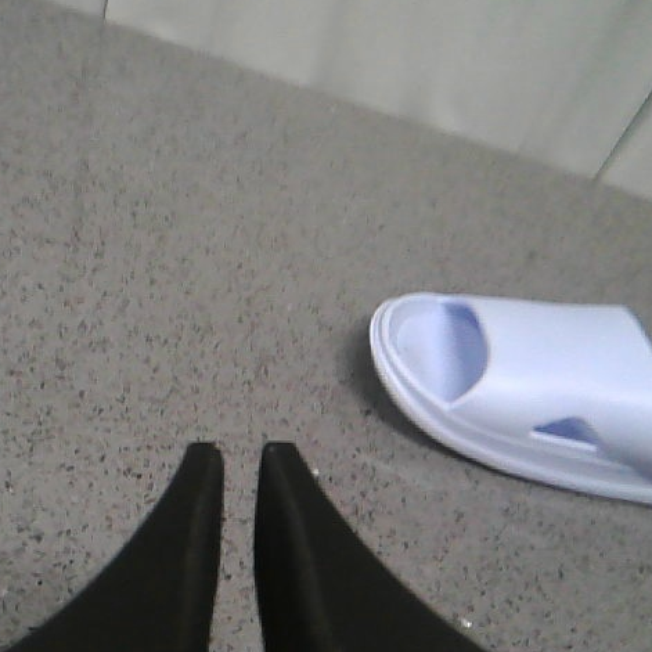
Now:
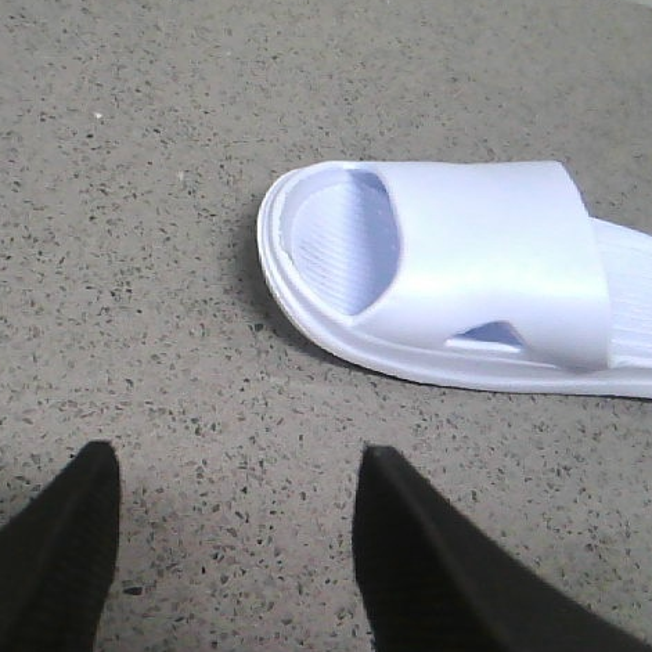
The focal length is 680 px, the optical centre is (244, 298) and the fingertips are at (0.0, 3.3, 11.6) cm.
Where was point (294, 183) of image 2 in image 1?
[398, 304]
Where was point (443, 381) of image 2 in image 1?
[529, 473]
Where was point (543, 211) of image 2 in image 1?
[610, 340]
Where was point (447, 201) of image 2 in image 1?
[527, 325]
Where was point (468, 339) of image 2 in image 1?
[549, 434]
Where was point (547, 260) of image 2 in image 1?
[615, 375]
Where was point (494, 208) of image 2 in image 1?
[568, 333]
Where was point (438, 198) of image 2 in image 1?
[519, 322]
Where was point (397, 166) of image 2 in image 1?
[484, 300]
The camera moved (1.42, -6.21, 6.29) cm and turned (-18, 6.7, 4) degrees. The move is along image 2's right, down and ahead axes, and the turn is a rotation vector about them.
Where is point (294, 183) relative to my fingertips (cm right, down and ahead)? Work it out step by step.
Same point in image 1: (398, 304)
Lens distortion: small
With the camera's turn undone = (398, 304) rotated by (18, -6.7, -4) degrees = (314, 77)
Disparity in y = 77 - 183 = -106 px
Pixels from centre = 77 - 298 = -221 px
Depth = (focal length * move down - pixels from centre * move ahead) / disparity = (680 * (-6.21) - (-221) * 6.29) / (-106) = (-4222.8 - (-1390.09)) / (-106) = -2832.71 / (-106) = 26.7 cm
Right of the camera = (x - centre x) * depth / focal length = (294 - 244) * 26.7 / 680 = 2.0 cm
Down from the camera = (y - centre y) * depth / focal length = (183 - 298) * 26.7 / 680 = -4.5 cm
From the fingertips = (right, down, depth) - fingertips = (2.0, -4.5, 26.7) - (0.0, 3.3, 11.6) = (2.0, -7.8, 15.1) cm
Would closing now pinch that exact spot? no
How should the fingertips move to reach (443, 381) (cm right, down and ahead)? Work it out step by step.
Same point in image 1: (529, 473)
Lens distortion: small
With the camera's turn undone = (529, 473) rotated by (18, -6.7, -4) degrees = (437, 237)
Disparity in y = 237 - 381 = -144 px
Pixels from centre = 237 - 298 = -61 px
Depth = (focal length * move down - pixels from centre * move ahead) / disparity = (680 * (-6.21) - (-61) * 6.29) / (-144) = (-4222.8 - (-383.69)) / (-144) = -3839.11 / (-144) = 26.7 cm
Right of the camera = (x - centre x) * depth / focal length = (443 - 244) * 26.7 / 680 = 7.8 cm
Down from the camera = (y - centre y) * depth / focal length = (381 - 298) * 26.7 / 680 = 3.3 cm
From the fingertips = (right, down, depth) - fingertips = (7.8, 3.3, 26.7) - (0.0, 3.3, 11.6) = (7.8, 0.0, 15.1) cm
Would closing now pinch that exact spot? no
